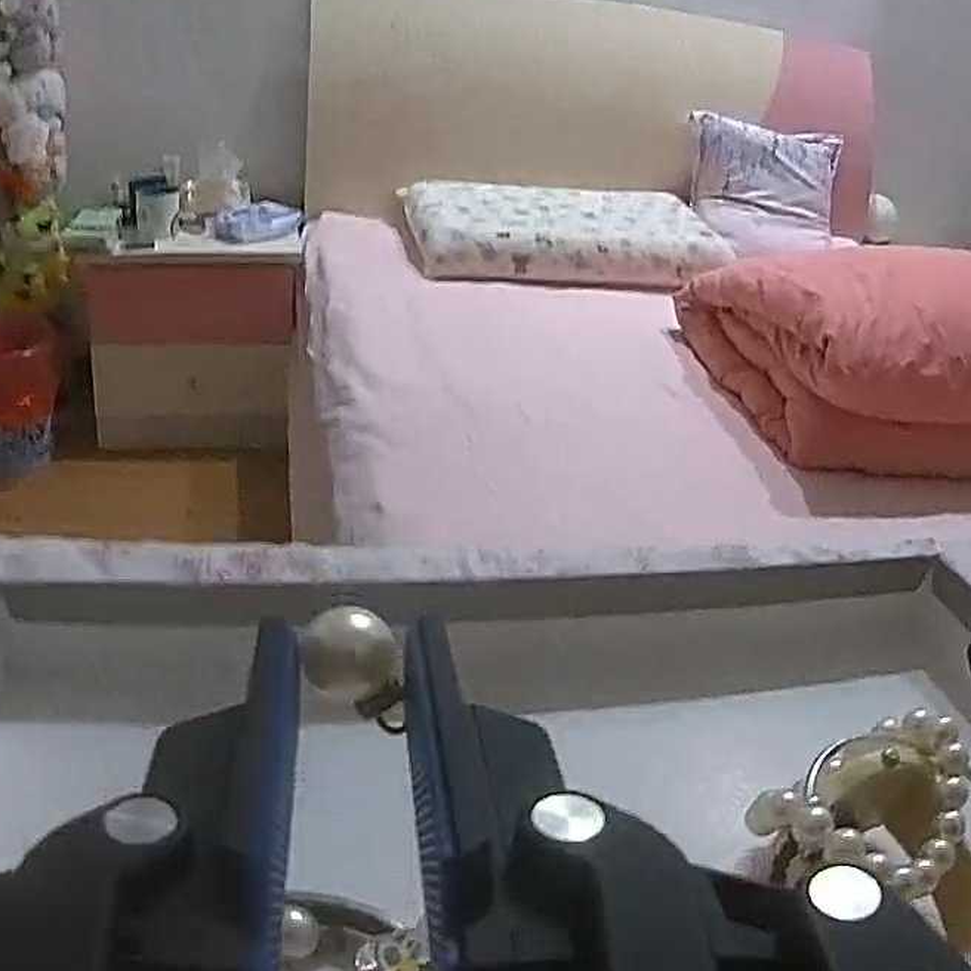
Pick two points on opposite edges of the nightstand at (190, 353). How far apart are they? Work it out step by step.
Real size ≈ 45.4 cm
Edge pixels: (190, 236), (190, 446)
Size in pixels = 446 − 236 = 210 px
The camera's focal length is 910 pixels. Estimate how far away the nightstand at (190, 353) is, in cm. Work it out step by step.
Depth = focal length × real size ÷ size in pixels = 910 × 45.4 ÷ 210 = 196.7 cm
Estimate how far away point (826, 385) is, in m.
1.029
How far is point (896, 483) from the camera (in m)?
1.070
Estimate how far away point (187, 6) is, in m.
1.903
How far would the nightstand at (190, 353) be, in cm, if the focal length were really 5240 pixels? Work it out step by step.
Depth = focal length × real size ÷ size in pixels = 5240 × 45.4 ÷ 210 = 1132.8 cm
